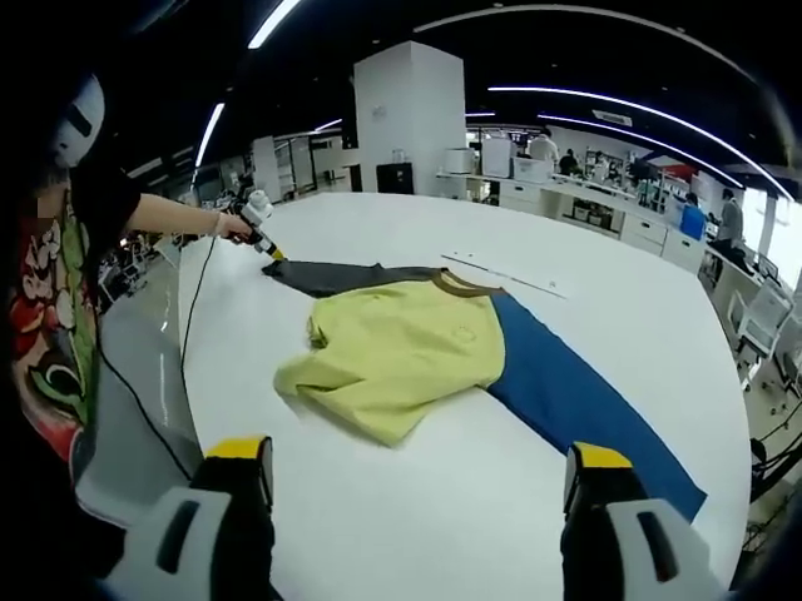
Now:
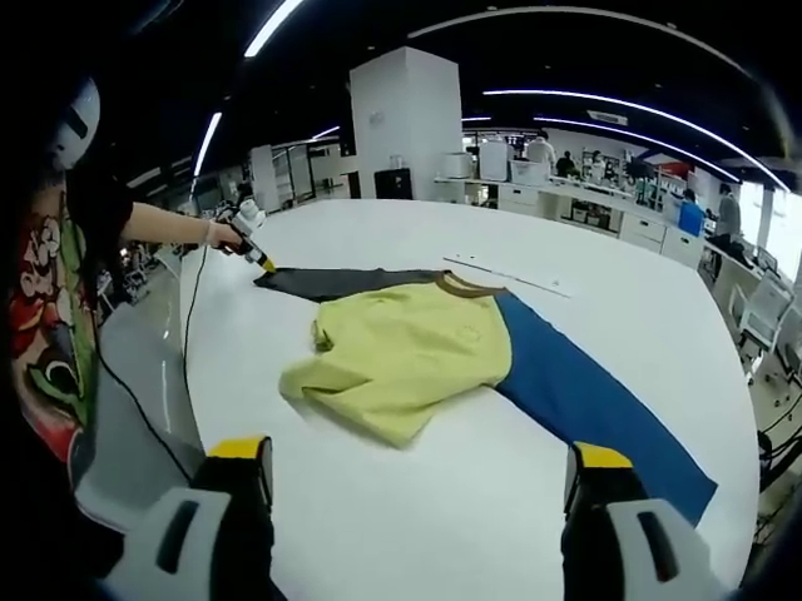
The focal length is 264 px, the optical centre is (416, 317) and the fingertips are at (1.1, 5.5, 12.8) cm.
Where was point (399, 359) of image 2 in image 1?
[393, 358]
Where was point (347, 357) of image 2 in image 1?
[342, 355]
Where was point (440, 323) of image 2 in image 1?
[435, 322]
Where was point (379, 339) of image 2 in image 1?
[374, 337]
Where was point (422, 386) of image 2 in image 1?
[416, 385]
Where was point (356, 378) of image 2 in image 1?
[349, 377]
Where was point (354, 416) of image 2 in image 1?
[345, 414]
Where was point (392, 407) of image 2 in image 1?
[386, 407]
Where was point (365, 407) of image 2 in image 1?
[357, 406]
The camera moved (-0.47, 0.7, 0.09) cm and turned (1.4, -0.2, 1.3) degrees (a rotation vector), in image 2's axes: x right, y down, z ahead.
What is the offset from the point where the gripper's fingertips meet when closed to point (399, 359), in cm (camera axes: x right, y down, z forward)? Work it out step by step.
In image 1: (393, 358)
Lens distortion: small
Without the rotation = (393, 358) rotated by (-1.4, 0.2, -1.3) degrees = (395, 365)
Parallax in y = 365 − 359 = 6 px, too small to triangulate
Estimated depth ≈ 31.6 cm
Right of the camera = (x − centre x) × depth / focal length = (399 − 416) × 31.6 / 264 = -2.0 cm
Down from the camera = (y − centre y) × depth / focal length = (359 − 317) × 31.6 / 264 = 5.0 cm
From the fingertips = (right, down, depth) − fingertips = (-2.0, 5.0, 31.6) − (1.1, 5.5, 12.8) = (-3.1, -0.5, 18.8) cm
Would the fingertips close on that exact spot? no
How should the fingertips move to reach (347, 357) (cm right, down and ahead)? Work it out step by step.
In image 1: (342, 355)
Lens distortion: small
Without the rotation = (342, 355) rotated by (-1.4, 0.2, -1.3) degrees = (344, 363)
Parallax in y = 363 − 357 = 6 px, too small to triangulate
Estimated depth ≈ 28.5 cm
Right of the camera ≈ -7.6 cm
Down from the camera ≈ 4.4 cm
From the fingertips = (right, down, depth) − fingertips = (-7.6, 4.4, 28.5) − (1.1, 5.5, 12.8) = (-8.7, -1.1, 15.7) cm
Would the fingertips close on that exact spot? no
